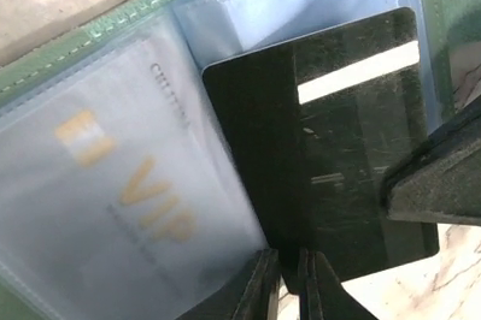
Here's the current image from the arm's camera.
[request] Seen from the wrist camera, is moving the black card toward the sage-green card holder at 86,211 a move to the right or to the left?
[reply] Left
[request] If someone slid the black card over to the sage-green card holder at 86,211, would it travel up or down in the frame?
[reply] Down
